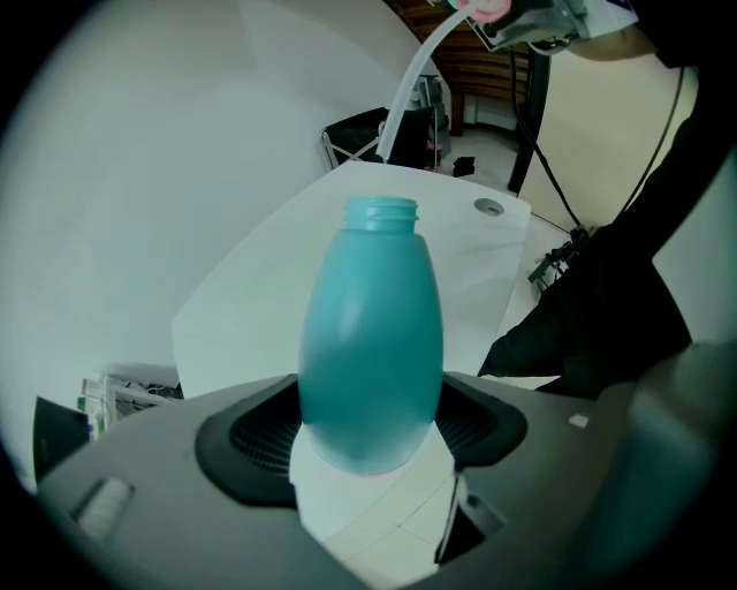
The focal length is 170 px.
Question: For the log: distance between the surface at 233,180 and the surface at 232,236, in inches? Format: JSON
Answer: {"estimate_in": 13.4}

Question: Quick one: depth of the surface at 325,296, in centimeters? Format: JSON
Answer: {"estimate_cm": 6.2}

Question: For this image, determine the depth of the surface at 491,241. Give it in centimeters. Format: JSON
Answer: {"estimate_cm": 25.6}

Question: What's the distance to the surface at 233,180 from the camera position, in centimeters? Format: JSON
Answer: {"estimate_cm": 73.1}

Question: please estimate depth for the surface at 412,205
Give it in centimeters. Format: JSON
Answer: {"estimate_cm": 6.1}

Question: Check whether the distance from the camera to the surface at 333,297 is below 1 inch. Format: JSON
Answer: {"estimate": false}

